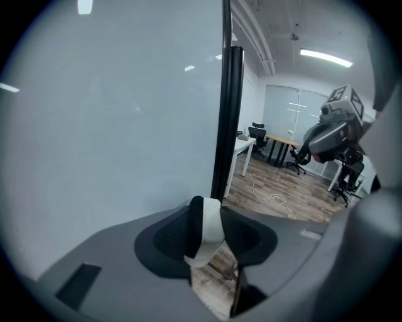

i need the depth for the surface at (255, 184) 1.591 m
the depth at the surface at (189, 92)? 0.075 m
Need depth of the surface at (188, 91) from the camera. 0.074 m
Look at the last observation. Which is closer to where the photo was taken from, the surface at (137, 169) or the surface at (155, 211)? the surface at (137, 169)
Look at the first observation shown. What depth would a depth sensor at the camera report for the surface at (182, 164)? 0.099 m
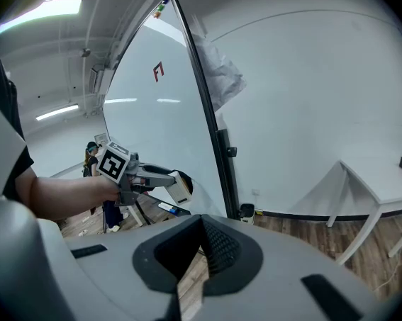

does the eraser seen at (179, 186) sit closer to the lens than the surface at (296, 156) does yes
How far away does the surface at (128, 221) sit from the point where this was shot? 1.649 m
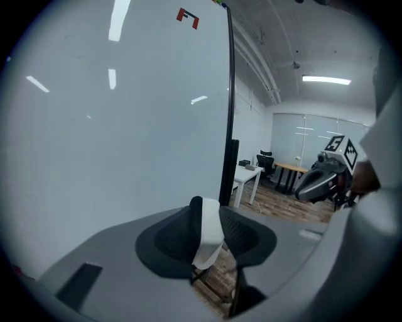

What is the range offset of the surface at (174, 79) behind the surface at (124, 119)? 0.024 m
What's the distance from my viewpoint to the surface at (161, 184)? 0.127 m
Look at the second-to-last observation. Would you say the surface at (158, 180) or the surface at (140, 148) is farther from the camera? the surface at (140, 148)
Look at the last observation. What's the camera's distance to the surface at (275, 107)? 2.551 m
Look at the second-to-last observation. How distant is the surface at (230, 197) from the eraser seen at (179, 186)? 0.147 m
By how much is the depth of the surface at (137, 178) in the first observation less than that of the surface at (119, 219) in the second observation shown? 1.563 m
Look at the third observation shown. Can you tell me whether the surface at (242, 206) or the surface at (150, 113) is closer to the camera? the surface at (150, 113)
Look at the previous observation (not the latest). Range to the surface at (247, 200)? 1.267 m
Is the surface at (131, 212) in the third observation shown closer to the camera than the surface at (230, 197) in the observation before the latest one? yes
